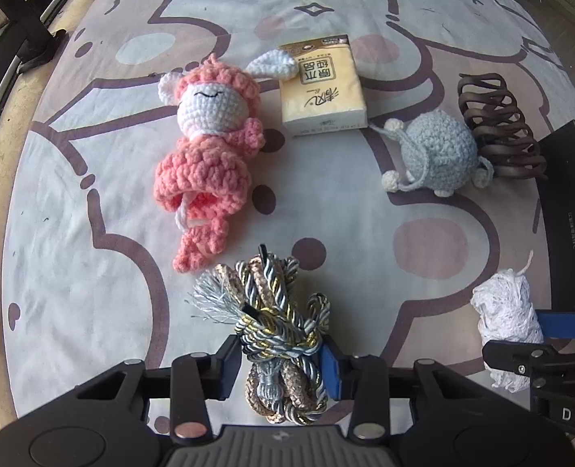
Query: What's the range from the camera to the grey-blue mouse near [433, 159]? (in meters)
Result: 0.160 meters
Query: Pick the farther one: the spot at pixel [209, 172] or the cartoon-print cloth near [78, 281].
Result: The cartoon-print cloth near [78, 281]
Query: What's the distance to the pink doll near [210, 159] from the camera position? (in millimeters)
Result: 147 millimeters
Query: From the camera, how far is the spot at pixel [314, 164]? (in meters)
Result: 0.201 meters
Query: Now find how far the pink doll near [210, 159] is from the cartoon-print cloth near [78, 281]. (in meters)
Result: 0.140 meters
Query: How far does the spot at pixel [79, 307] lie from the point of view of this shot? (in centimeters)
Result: 17.9 centimeters
